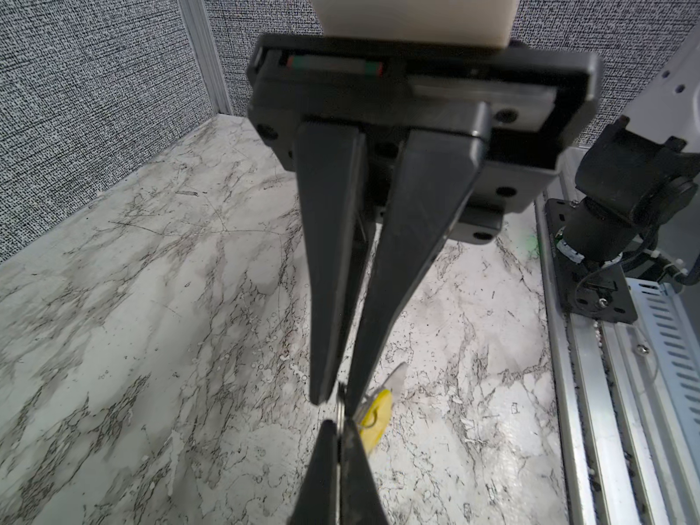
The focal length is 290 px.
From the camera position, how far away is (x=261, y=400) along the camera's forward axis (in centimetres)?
27.5

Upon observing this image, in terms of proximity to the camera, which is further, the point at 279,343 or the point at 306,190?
the point at 279,343

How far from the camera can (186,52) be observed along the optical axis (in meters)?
0.66

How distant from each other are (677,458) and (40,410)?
22.38 inches

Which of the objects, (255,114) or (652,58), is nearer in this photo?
(255,114)

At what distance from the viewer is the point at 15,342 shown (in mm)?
312

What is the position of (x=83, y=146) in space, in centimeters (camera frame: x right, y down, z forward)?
(-47.1, -19.1, 50.0)

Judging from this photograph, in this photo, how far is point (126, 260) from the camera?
15.55 inches

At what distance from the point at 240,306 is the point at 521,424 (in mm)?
306

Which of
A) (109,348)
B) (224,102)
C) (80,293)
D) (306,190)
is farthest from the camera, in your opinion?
(224,102)

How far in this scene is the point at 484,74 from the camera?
0.08 meters

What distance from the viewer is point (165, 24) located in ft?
1.98

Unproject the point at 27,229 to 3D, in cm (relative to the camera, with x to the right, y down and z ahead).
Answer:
(-51.3, -5.0, 44.2)

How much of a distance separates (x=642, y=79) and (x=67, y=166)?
0.98m

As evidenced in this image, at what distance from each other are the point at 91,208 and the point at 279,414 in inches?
18.66

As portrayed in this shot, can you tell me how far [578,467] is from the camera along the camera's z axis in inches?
9.60

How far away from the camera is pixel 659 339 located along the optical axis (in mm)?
319
